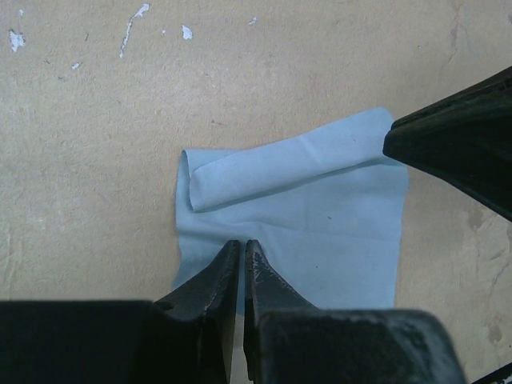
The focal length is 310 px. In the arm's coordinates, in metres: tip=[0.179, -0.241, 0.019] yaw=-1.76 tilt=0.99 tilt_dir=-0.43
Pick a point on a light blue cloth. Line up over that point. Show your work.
Light blue cloth: at (318, 195)
Where the gripper would land: (238, 246)
Error right in the picture ≈ 0.045 m
Error up in the picture ≈ 0.027 m
Picture right, in the arm's axes = (cos(yaw), sin(yaw)) = (cos(-1.76), sin(-1.76)) = (-0.188, -0.982)
Picture up, in the arm's axes = (-sin(yaw), cos(yaw)) = (0.982, -0.188)
Move = error right × picture right + error up × picture up = 0.045 × (-0.188, -0.982) + 0.027 × (0.982, -0.188) = (0.018, -0.049) m
Target = tip + move = (0.179, -0.241) + (0.018, -0.049) = (0.197, -0.290) m
Length of the move = √(0.018² + (-0.049)²) = 0.052 m
Lined up already (within 0.02 m)? 0.052 ≥ 0.02, so no
